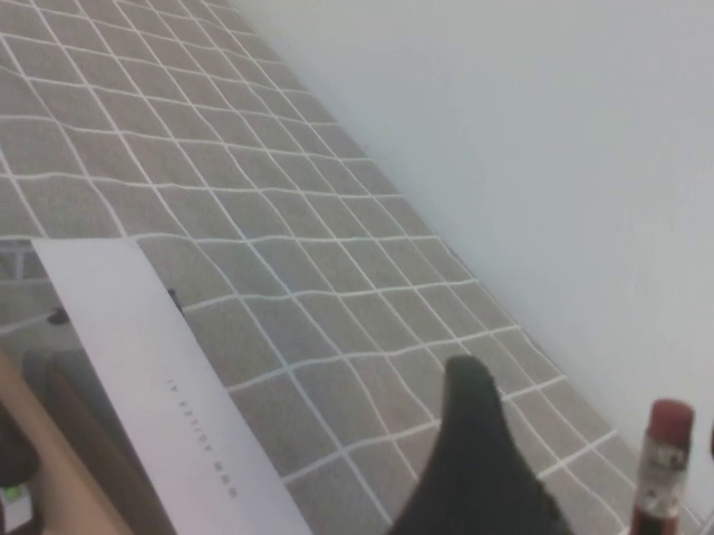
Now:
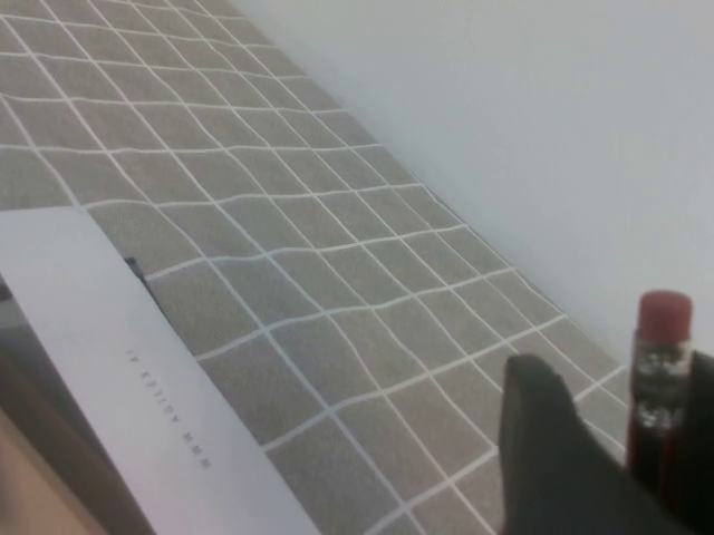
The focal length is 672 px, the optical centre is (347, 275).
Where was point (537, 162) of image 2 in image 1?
[549, 228]
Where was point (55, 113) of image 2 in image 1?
[107, 145]
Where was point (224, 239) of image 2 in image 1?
[255, 277]
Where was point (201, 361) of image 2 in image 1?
[231, 393]
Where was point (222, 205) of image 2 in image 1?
[254, 244]
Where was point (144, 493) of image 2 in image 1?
[178, 514]
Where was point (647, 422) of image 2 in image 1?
[651, 505]
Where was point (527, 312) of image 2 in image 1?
[529, 370]
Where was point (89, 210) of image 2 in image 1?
[137, 241]
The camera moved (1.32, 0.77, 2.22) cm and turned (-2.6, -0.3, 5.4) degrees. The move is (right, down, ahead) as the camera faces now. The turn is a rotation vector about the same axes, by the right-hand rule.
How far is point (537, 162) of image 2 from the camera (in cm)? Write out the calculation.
Same point in image 1: (549, 228)
Lens distortion: small
Without the rotation = (549, 228) rotated by (2.6, 0.3, -5.4) degrees = (547, 178)
Disparity in y = 178 - 162 = 16 px
Pixels from centre = 178 - 275 = -97 px
Depth = (focal length × move down - pixels from centre × move ahead) / disparity = (672 × 0.77 - (-97) × 2.22) / 16 = (517.44 - (-215.34)) / 16 = 732.78 / 16 = 45.8 cm
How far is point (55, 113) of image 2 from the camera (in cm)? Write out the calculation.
Same point in image 1: (107, 145)
Lens distortion: small
Without the rotation = (107, 145) rotated by (2.6, 0.3, -5.4) degrees = (96, 137)
Disparity in x = 96 - 55 = 41 px
Pixels from centre = 96 - 347 = -251 px
Depth = (focal length × move right - pixels from centre × move ahead) / disparity = (672 × 1.32 - (-251) × 2.22) / 41 = (887.04 - (-557.22)) / 41 = 1444.26 / 41 = 35.2 cm
